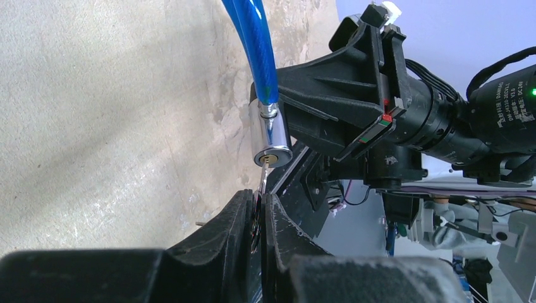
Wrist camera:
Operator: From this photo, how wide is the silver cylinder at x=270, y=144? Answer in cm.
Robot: roughly 2.1 cm
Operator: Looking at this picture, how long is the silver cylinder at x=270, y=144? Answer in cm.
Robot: I make the silver cylinder at x=270, y=144 about 3.6 cm.
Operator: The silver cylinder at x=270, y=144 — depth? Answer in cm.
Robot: The camera is 15.7 cm from the silver cylinder at x=270, y=144.
